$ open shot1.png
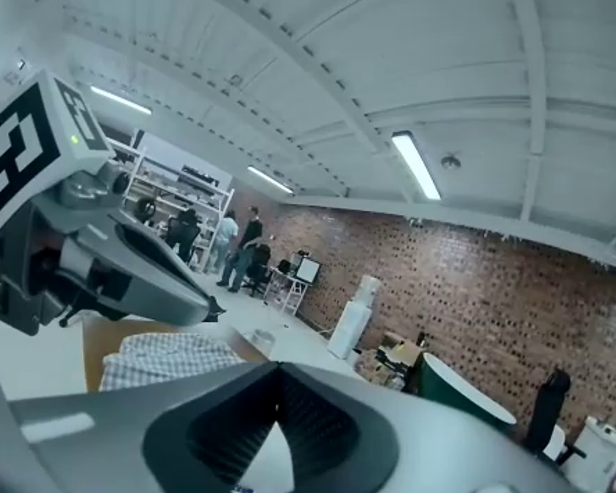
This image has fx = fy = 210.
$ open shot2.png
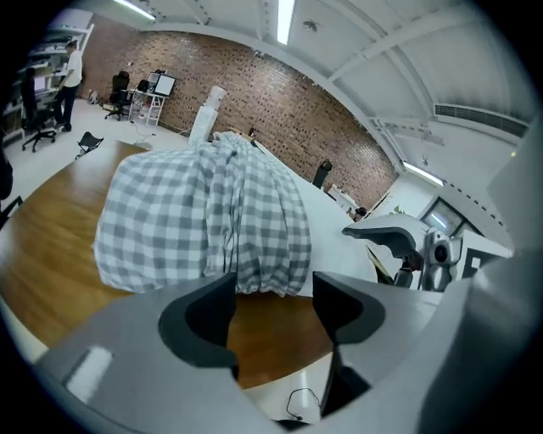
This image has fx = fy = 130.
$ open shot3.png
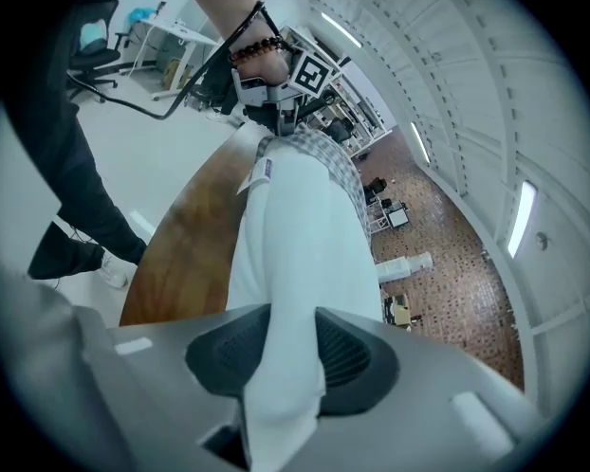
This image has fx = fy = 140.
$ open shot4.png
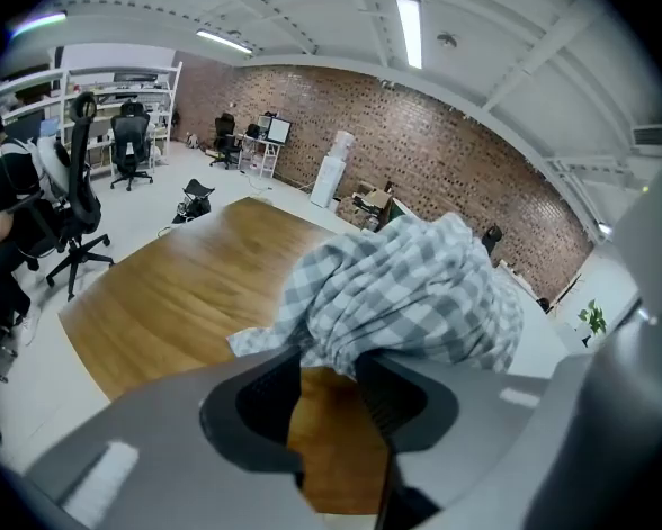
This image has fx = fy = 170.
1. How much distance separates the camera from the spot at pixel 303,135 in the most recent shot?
2.89 meters
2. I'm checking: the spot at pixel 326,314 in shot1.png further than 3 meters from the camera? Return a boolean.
True
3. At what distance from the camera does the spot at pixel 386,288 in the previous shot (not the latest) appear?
2.67 meters
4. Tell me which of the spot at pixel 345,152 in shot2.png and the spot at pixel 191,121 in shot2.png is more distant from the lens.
The spot at pixel 345,152 in shot2.png
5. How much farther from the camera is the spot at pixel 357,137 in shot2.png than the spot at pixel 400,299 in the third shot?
0.77 meters
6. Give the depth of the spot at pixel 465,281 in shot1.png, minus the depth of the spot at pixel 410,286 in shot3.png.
0.36 meters
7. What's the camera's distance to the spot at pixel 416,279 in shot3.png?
2.31 meters
